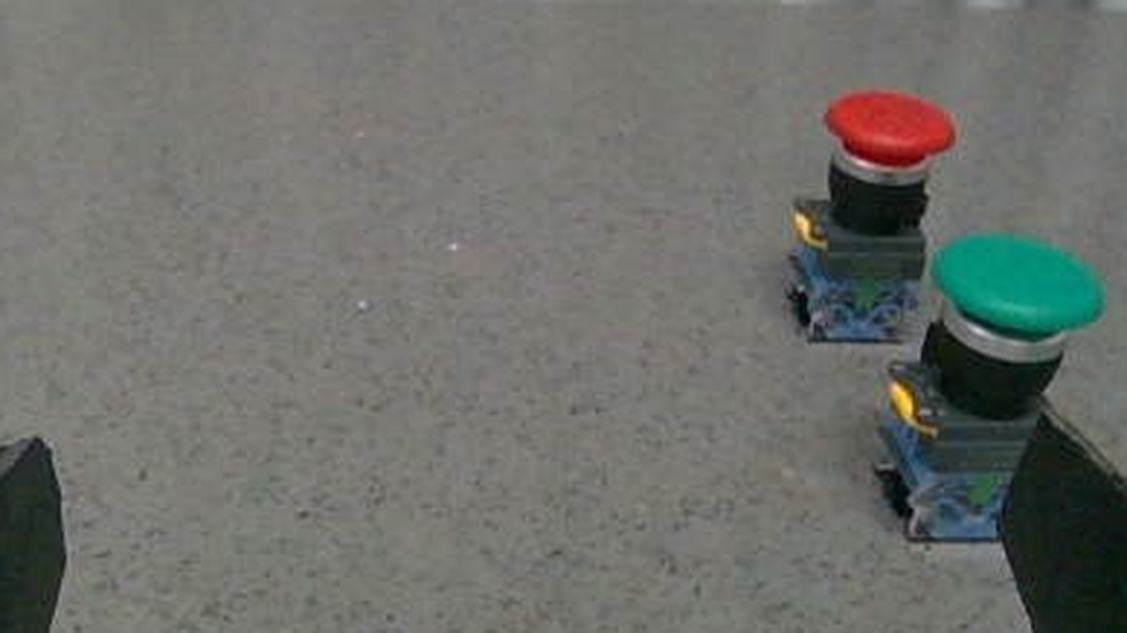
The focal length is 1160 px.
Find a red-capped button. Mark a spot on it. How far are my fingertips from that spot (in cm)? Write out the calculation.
Where the fingertips would meet: pixel (510, 467), depth ≈ 10.2 cm
Red-capped button: pixel (884, 126), depth ≈ 35.0 cm
Ahead = object depth - fingertip depth = 35.0 - 10.2 = 24.8 cm
Right of the fingertips ≈ 13.5 cm
Down from the fingertips ≈ -5.1 cm
Straight-line distance = sqrt(ahead^2 + right^2 + down^2) = sqrt(24.8^2 + 13.5^2 + (-5.1)^2) = 28.7 cm
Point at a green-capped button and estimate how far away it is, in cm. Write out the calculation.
Pixel: (1020, 286)
Edges: (939, 286), (1099, 286)
Size in the image = 1099 - 939 = 160 px
Physical size ≈ 3.6 cm
Distance from the camera = focal length * physical size / size in the image = 1160 * 3.6 / 160 = 26.1 cm
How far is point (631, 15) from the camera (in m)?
0.658
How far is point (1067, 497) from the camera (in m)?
0.092
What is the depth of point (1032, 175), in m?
0.490
